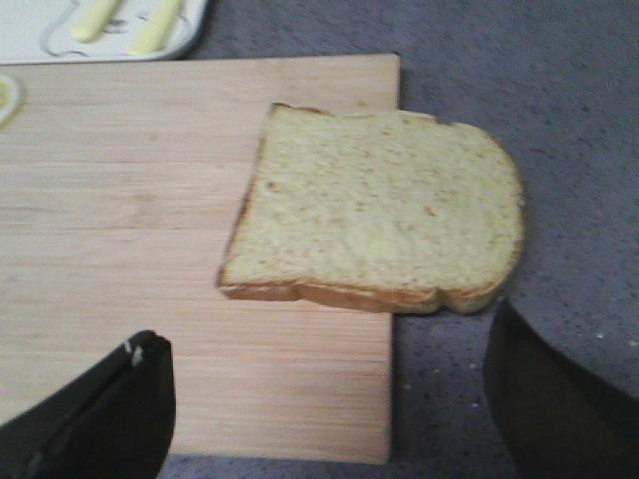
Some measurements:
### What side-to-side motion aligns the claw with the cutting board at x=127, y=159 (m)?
0.12 m to the left

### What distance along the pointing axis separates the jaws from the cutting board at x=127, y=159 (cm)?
20 cm

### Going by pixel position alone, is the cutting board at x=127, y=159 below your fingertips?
no

